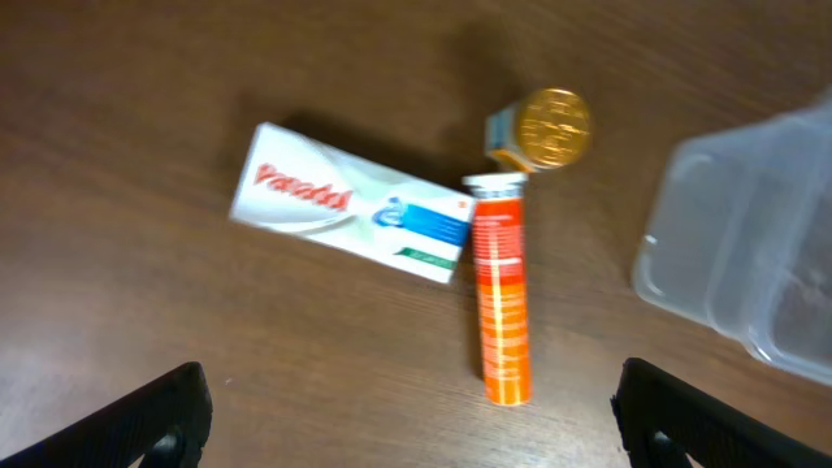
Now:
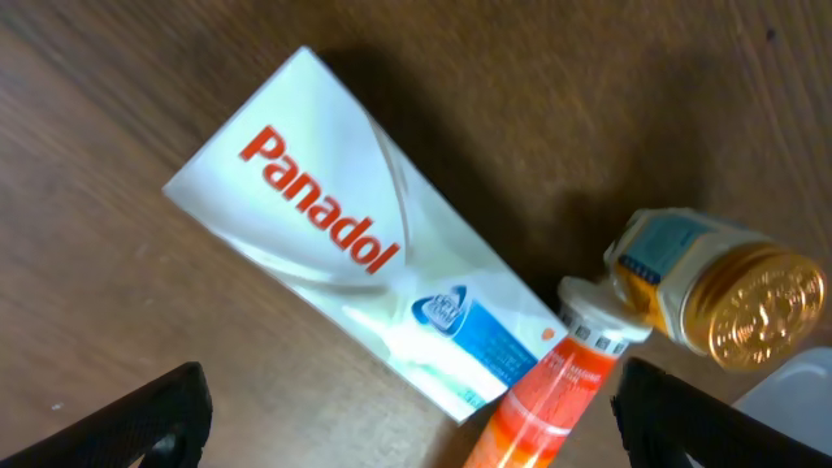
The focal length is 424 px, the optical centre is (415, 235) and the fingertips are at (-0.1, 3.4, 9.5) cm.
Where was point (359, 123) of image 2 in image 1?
[303, 142]
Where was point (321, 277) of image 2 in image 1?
[318, 224]
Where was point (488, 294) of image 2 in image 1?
[411, 195]
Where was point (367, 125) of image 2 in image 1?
[307, 142]
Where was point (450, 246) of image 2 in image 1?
[376, 179]
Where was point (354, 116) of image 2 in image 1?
[298, 140]
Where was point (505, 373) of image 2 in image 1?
[452, 238]
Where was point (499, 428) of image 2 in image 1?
[479, 281]
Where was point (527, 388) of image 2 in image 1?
[477, 245]
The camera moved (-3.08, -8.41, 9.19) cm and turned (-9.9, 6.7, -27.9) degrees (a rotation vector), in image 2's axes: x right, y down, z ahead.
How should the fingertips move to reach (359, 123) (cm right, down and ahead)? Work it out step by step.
Match in image 1: (303, 142)
Lens distortion: small
Corrected for the turn = (303, 142) rotated by (9.9, -6.7, 27.9) degrees = (322, 0)
Disparity in y = 0 - 123 = -123 px
Pixels from centre = 0 - 235 = -235 px
Depth = (focal length * move down - pixels from centre * move ahead) / disparity = (424 * (-8.41) - (-235) * 9.19) / (-123) = (-3565.84 - (-2159.65)) / (-123) = -1406.19 / (-123) = 11.4 cm
Right of the camera = (x - centre x) * depth / focal length = (359 - 415) * 11.4 / 424 = -1.5 cm
Down from the camera = (y - centre y) * depth / focal length = (123 - 235) * 11.4 / 424 = -3.0 cm
Offset = (right, down, depth) - fingertips = (-1.5, -3.0, 11.4) - (-0.1, 3.4, 9.5) = (-1.4, -6.4, 1.9) cm
Between the fingers? no
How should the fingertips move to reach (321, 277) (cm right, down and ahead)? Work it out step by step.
Match in image 1: (318, 224)
Lens distortion: small
Corrected for the turn = (318, 224) rotated by (9.9, -6.7, 27.9) degrees = (298, 91)
Disparity in y = 91 - 277 = -186 px
Pixels from centre = 91 - 235 = -144 px
Depth = (focal length * move down - pixels from centre * move ahead) / disparity = (424 * (-8.41) - (-144) * 9.19) / (-186) = (-3565.84 - (-1323.36)) / (-186) = -2242.48 / (-186) = 12.1 cm
Right of the camera = (x - centre x) * depth / focal length = (321 - 415) * 12.1 / 424 = -2.7 cm
Down from the camera = (y - centre y) * depth / focal length = (277 - 235) * 12.1 / 424 = 1.2 cm
Offset = (right, down, depth) - fingertips = (-2.7, 1.2, 12.1) - (-0.1, 3.4, 9.5) = (-2.6, -2.2, 2.6) cm
Between the fingers? no
